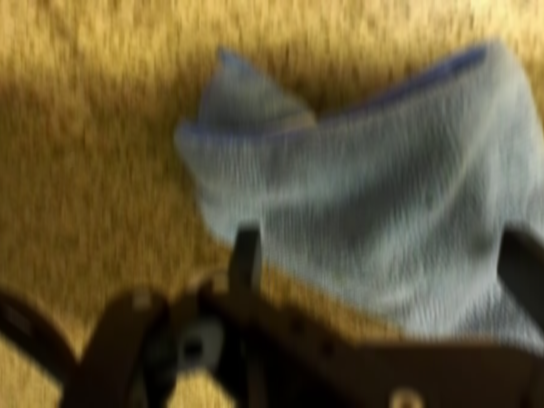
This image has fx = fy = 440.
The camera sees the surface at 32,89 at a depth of 28.3 cm.
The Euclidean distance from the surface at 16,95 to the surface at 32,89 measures 1.4 cm.
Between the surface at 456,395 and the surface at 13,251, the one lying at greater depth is the surface at 13,251.
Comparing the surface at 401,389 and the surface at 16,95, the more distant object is the surface at 16,95.
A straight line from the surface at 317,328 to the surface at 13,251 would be 31.7 cm long.
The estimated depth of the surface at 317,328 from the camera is 9.1 cm.
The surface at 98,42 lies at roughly 25.6 cm from the camera.
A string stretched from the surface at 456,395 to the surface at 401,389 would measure 1.6 cm.
